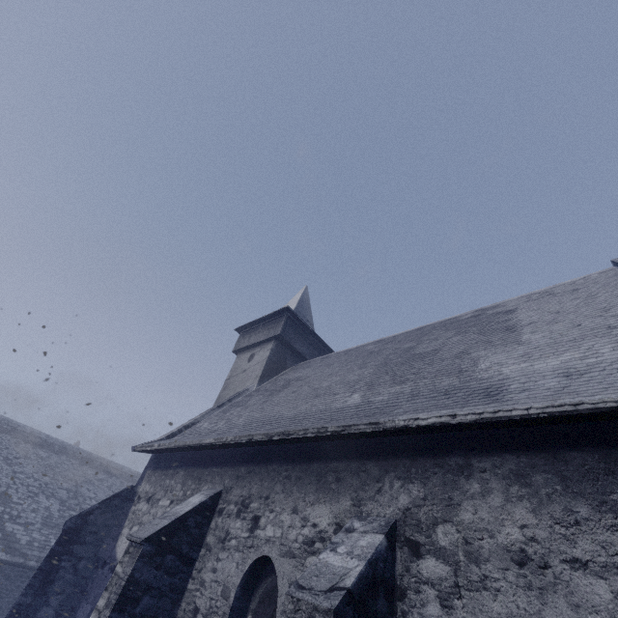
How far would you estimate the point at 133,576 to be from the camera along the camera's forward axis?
530 cm

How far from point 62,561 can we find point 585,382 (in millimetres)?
12291

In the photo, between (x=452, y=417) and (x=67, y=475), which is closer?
(x=452, y=417)

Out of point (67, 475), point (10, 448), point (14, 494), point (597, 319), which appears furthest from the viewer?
point (67, 475)

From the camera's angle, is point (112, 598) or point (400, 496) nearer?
point (400, 496)

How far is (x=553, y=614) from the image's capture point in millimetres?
2828

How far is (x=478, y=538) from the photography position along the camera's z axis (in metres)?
3.51

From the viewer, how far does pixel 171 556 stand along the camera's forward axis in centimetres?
580

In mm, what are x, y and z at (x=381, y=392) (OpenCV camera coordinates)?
(1553, 1779, 6582)

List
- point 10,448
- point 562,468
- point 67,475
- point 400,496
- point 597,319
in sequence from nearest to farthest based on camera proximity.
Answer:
point 562,468 → point 400,496 → point 597,319 → point 10,448 → point 67,475

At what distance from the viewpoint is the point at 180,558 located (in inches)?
232

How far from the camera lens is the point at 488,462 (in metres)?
3.93

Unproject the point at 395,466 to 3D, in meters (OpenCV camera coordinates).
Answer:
(1.31, 2.39, 4.67)

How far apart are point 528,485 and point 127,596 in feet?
21.0

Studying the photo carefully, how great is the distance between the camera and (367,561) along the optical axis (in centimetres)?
353

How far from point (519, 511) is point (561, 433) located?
3.36 feet

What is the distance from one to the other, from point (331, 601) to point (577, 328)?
588 cm

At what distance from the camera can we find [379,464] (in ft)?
16.0

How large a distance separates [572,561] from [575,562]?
3 cm

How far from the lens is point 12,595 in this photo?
1505 cm

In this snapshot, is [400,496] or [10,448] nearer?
[400,496]

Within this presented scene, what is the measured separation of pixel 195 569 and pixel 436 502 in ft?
16.4

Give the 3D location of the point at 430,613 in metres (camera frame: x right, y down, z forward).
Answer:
(1.32, 3.33, 3.38)
